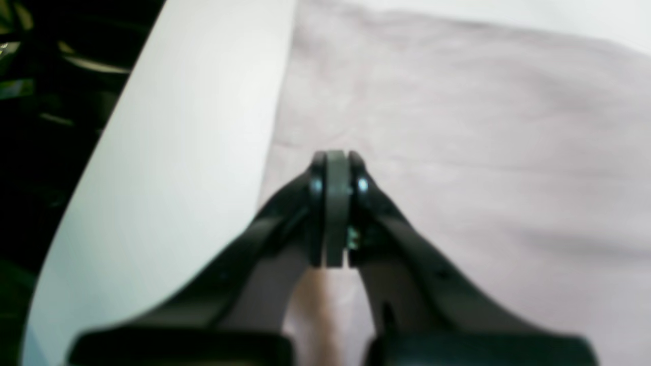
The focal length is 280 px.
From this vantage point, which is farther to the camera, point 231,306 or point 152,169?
point 152,169

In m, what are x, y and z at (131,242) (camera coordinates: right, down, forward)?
(-0.132, 0.037, 0.181)

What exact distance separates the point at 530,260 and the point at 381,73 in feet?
0.513

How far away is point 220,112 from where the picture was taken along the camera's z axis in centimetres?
19.9

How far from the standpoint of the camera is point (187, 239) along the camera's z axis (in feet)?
0.591

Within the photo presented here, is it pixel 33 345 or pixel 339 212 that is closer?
pixel 339 212

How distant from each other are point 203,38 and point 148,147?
0.311ft

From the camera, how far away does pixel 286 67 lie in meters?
0.204

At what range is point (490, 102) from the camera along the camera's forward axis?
0.627ft

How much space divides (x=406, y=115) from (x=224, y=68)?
0.139m

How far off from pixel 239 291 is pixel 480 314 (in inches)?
1.87

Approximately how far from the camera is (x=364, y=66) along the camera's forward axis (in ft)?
0.658

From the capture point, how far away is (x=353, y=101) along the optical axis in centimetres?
19.5

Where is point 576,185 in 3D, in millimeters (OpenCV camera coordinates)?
(159, 0, 177)

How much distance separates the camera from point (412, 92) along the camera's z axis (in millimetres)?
195

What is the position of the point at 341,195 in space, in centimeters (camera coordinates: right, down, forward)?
(0.4, 0.3, 9.4)

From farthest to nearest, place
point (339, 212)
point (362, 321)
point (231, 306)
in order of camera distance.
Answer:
point (362, 321) → point (339, 212) → point (231, 306)

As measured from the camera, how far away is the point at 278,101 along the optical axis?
0.651 feet

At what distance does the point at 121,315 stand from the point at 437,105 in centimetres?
24.8

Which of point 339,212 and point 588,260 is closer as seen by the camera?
point 339,212

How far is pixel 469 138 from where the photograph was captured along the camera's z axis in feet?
0.612

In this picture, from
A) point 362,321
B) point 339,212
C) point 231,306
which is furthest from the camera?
point 362,321

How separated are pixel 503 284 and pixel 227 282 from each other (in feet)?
0.561
